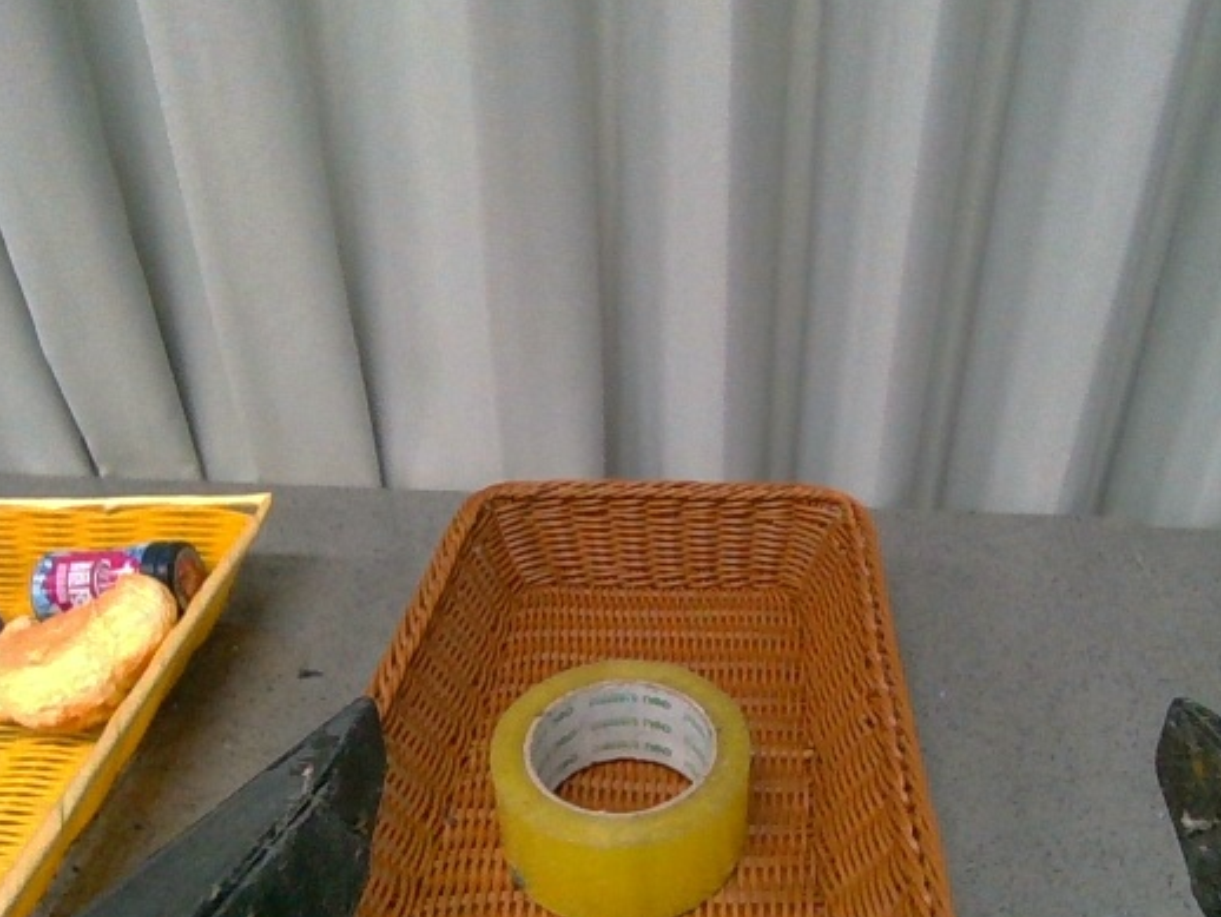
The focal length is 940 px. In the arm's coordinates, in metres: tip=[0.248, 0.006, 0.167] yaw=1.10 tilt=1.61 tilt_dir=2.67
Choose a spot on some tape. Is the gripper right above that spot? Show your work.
Tape: pixel (628, 856)
Spot straight below the gripper: below the image
Offset right in the image ≈ -0.031 m
Offset up in the image ≈ 0.176 m
Image right, in the arm's axes = (cos(yaw), sin(yaw)) = (cos(1.10), sin(1.10)) = (0.454, 0.891)
Image up, in the arm's axes = (-sin(yaw), cos(yaw)) = (-0.891, 0.454)
Move = offset right × image right + offset up × image up = -0.031 × (0.454, 0.891) + 0.176 × (-0.891, 0.454) = (-0.171, 0.052) m
New position = tip + move = (0.248, 0.006) + (-0.171, 0.052) = (0.077, 0.058) m
Length of the move = √((-0.171)² + 0.052²) = 0.179 m
Lined up (within 0.02 m)? 0.179 ≥ 0.02, so no
